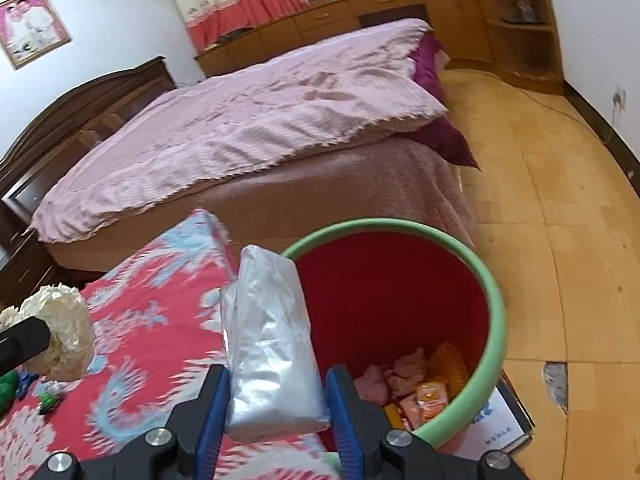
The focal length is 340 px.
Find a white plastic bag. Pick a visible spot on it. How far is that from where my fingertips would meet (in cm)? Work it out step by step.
Where the fingertips would meet: pixel (279, 382), depth ~ 12.9 cm
White plastic bag: pixel (270, 359), depth ~ 11.0 cm
Forward = object depth - fingertip depth = 11.0 - 12.9 = -1.9 cm
Right of the fingertips ~ -0.3 cm
Down from the fingertips ~ -1.3 cm
Straight-line distance = sqrt(forward**2 + right**2 + down**2) = sqrt((-1.9)**2 + (-0.3)**2 + (-1.3)**2) = 2.3 cm
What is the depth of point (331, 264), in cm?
36.6
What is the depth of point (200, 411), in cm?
8.7
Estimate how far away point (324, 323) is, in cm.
40.7
